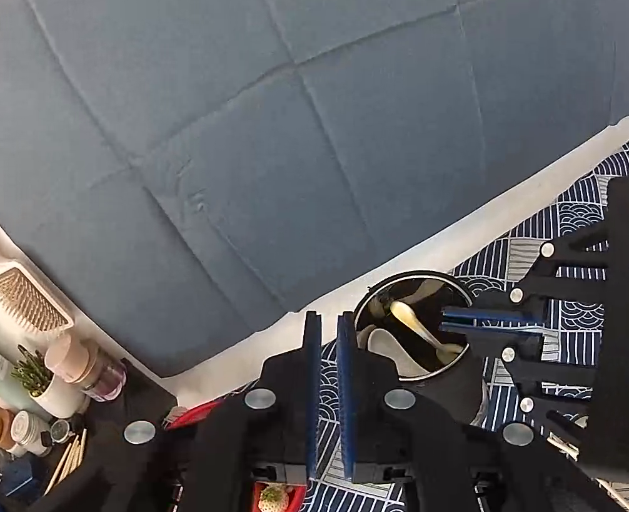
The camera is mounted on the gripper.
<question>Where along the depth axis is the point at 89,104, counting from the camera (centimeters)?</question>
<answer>30.1 cm</answer>
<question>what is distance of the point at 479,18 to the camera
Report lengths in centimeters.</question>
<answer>36.2 cm</answer>
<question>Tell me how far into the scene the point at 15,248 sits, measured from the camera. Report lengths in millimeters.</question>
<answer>354 mm</answer>
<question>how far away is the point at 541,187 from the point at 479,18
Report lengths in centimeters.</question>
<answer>29.3 cm</answer>
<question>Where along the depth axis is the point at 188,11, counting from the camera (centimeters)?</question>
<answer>28.3 cm</answer>
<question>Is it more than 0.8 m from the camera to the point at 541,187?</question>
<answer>no</answer>
